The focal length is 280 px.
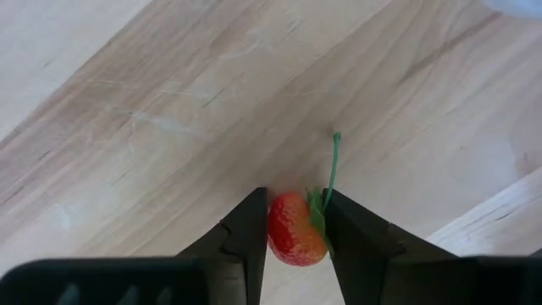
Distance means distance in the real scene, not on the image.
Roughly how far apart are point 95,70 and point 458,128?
13.2 cm

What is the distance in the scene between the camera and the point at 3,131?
9.2 cm

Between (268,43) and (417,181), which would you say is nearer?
(268,43)

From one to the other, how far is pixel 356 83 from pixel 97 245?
0.387 feet

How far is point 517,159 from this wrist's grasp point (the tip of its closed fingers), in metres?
0.092

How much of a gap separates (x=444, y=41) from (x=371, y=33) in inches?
1.04

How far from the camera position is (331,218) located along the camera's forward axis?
9.3 centimetres

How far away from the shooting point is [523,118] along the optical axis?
106 mm

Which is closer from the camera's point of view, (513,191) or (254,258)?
(254,258)

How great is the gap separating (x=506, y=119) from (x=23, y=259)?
19.9cm

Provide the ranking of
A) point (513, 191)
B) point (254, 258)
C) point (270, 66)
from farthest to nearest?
point (513, 191) → point (270, 66) → point (254, 258)

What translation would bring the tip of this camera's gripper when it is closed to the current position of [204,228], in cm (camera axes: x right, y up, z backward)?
(-3.8, -1.0, -0.1)

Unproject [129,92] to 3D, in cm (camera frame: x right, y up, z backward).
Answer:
(-4.8, 2.1, -9.1)

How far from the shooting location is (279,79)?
0.307ft

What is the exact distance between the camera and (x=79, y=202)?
0.103 meters

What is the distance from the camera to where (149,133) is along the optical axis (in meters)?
0.096

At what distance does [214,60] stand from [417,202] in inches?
3.86

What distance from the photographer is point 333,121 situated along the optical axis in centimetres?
10.0

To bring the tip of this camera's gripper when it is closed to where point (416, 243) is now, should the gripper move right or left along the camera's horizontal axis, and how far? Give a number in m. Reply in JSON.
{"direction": "right", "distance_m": 0.023}

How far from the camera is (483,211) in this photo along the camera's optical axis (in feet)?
0.391

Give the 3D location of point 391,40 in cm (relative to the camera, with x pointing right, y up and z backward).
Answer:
(4.0, 3.9, -9.2)

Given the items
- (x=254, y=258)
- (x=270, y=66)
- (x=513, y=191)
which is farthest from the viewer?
(x=513, y=191)

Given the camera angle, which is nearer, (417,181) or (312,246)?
(312,246)

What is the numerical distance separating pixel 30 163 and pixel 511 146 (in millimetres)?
183

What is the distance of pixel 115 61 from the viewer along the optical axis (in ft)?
0.287

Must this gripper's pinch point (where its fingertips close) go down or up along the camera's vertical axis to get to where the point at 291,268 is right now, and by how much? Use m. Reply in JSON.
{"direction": "down", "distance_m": 0.031}

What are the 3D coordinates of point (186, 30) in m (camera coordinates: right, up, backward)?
(-0.027, 0.040, -0.086)
